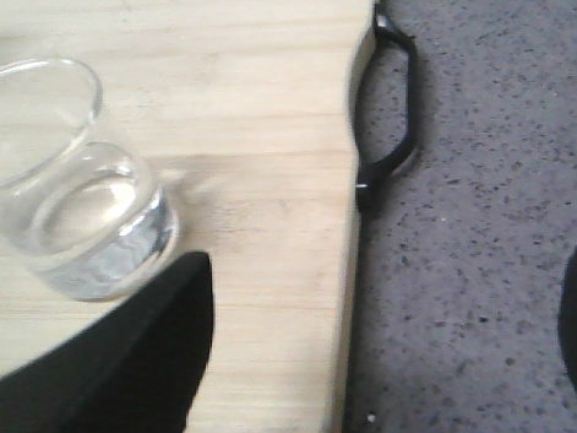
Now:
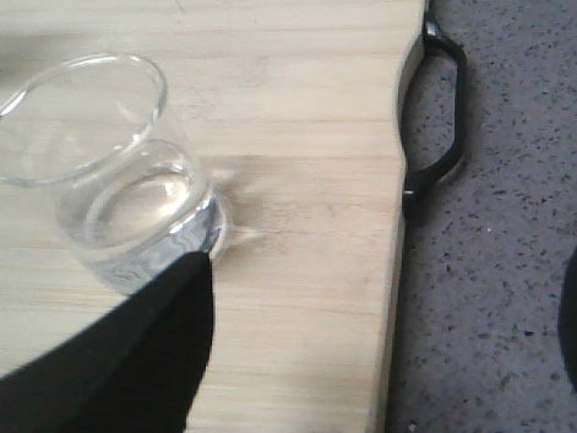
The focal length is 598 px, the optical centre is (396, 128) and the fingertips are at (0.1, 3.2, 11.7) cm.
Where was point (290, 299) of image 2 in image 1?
[244, 298]
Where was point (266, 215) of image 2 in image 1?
[218, 214]
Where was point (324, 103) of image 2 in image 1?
[275, 99]
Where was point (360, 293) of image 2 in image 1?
[315, 288]
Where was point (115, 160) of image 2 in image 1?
[54, 165]
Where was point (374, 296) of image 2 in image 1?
[329, 290]
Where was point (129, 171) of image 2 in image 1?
[73, 175]
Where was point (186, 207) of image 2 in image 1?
[134, 210]
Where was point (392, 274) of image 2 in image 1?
[347, 268]
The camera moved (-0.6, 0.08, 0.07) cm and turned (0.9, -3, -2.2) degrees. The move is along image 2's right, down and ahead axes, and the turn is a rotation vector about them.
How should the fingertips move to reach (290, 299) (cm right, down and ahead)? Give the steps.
Match in image 1: (244, 298)
Lens distortion: small
Without the rotation = (244, 298) rotated by (-0.9, 3, 2.2) degrees = (270, 301)
Parallax in x = 270 - 290 = -20 px
Pixels from centre = 270 - 396 = -126 px
Depth = (focal length × move right - pixels from centre × move ahead) / parallax = (598 × (-0.6) - (-126) × 0.07) / (-20) = (-358.8 - (-8.82)) / (-20) = -349.98 / (-20) = 17.5 cm
Right of the camera = (x - centre x) × depth / focal length = (290 - 396) × 17.5 / 598 = -3.1 cm
Down from the camera = (y - centre y) × depth / focal length = (299 - 128) × 17.5 / 598 = 5.0 cm
From the fingertips = (right, down, depth) - fingertips = (-3.1, 5.0, 17.5) - (0.1, 3.2, 11.7) = (-3.2, 1.8, 5.8) cm
Between the fingers? no
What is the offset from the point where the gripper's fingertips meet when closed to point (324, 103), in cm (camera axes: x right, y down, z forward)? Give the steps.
Match in image 1: (275, 99)
Lens distortion: small, but the shift is too small to rely on once the turn is undone
Estimated depth ≈ 24.1 cm
Right of the camera = (x - centre x) × depth / focal length = (324 - 396) × 24.1 / 598 = -2.9 cm
Down from the camera = (y - centre y) × depth / focal length = (103 - 128) × 24.1 / 598 = -1.0 cm
From the fingertips = (right, down, depth) - fingertips = (-2.9, -1.0, 24.1) - (0.1, 3.2, 11.7) = (-3.0, -4.2, 12.4) cm
Between the fingers? no
